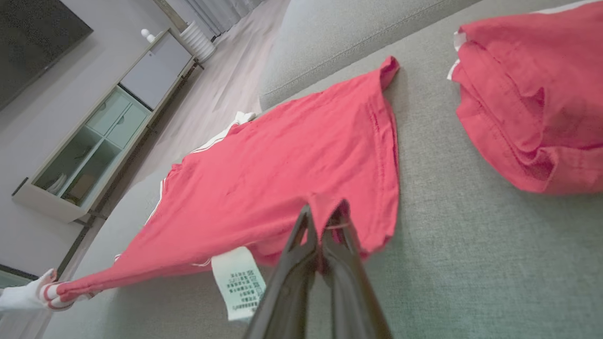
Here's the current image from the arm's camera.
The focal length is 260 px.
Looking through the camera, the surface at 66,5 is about 88.4 inches away.
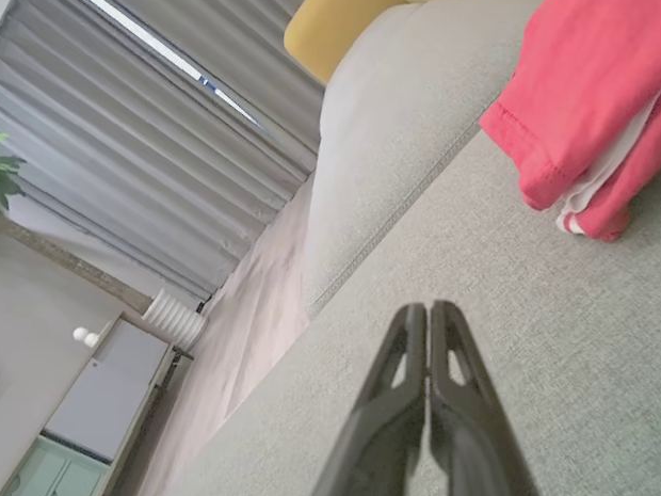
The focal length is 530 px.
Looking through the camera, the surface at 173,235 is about 161.7 inches away.
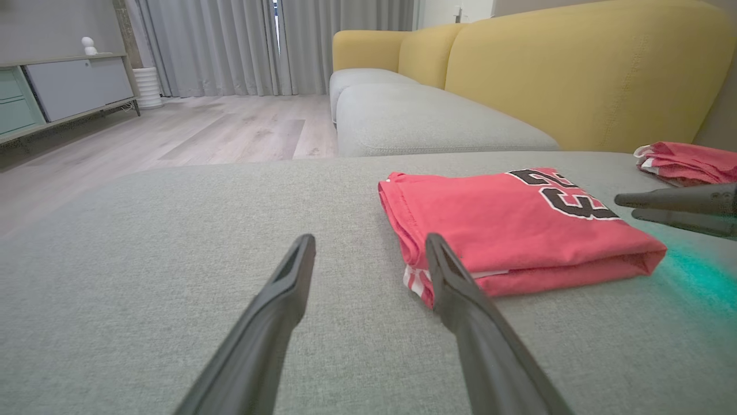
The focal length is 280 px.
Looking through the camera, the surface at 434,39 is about 64.8 inches away.
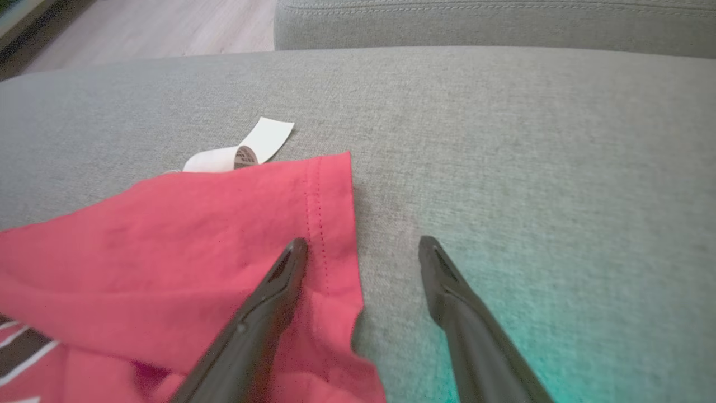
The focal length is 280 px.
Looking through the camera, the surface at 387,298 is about 3.7 inches away.
